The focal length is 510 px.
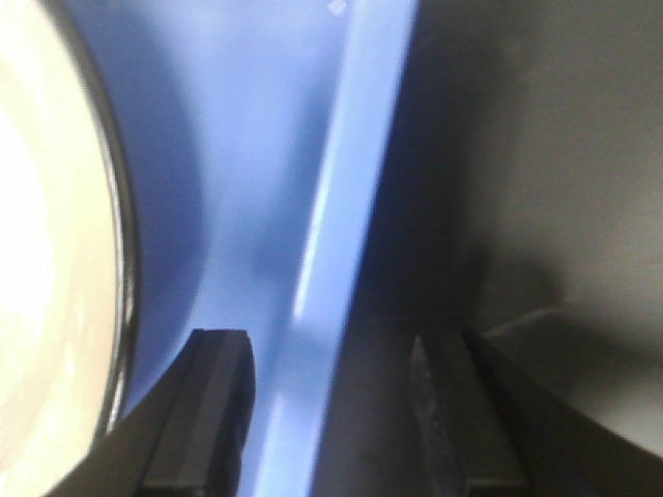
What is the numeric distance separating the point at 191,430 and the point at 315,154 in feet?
0.299

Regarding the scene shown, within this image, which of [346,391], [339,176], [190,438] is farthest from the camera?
[346,391]

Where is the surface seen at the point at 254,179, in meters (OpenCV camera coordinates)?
(-0.023, -0.016, 0.153)

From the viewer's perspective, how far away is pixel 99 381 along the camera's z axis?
0.411 ft

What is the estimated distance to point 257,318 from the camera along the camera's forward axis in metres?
0.153

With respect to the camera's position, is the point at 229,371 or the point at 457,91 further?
the point at 457,91

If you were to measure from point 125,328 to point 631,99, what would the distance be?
0.445 feet

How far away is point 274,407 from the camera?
13.5 cm

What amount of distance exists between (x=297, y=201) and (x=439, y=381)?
7.7 centimetres

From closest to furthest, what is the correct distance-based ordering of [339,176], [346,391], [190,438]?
[190,438], [339,176], [346,391]

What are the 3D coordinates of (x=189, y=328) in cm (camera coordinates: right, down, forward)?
(-4.4, 3.0, 15.8)

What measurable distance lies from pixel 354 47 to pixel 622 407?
0.111 metres

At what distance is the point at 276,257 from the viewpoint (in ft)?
0.503

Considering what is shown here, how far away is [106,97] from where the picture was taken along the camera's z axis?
0.127m

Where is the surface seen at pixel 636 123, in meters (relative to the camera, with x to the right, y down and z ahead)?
(0.076, -0.027, 0.128)

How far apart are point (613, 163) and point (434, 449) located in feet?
0.287

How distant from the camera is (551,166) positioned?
13.5 centimetres

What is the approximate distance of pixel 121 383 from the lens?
12.4cm

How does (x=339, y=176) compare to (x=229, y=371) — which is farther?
(x=339, y=176)

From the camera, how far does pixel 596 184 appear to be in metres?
0.132

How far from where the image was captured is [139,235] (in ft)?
0.423

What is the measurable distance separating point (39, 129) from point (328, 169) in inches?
3.21

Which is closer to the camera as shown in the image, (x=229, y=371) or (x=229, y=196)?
(x=229, y=371)
